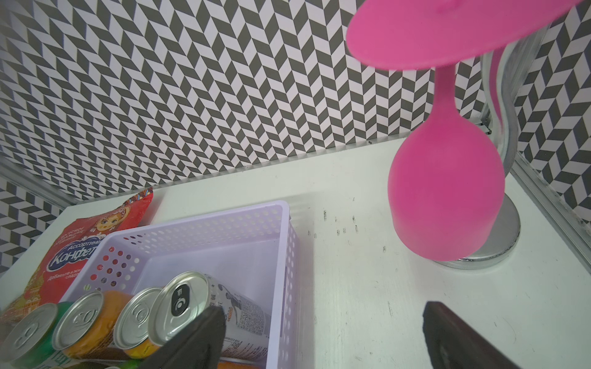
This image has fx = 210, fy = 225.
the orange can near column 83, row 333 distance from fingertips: 28 centimetres.
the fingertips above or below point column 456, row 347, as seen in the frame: Above.
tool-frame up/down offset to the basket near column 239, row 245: Down 16 centimetres.
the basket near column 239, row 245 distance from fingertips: 31 centimetres.
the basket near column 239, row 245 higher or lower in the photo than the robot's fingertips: Higher.
